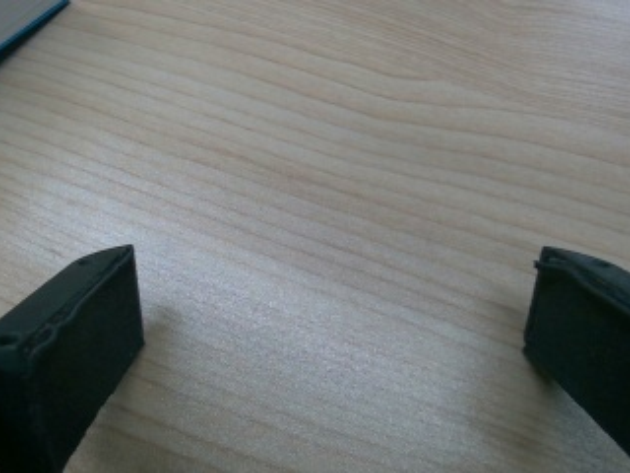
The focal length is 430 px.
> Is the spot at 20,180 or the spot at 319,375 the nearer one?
The spot at 319,375 is closest.
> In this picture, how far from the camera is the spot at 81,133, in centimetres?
12.3 cm.
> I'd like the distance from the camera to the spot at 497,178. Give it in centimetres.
Maybe 12.0 cm.
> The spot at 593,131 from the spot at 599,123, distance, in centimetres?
Close to 0.4 cm.
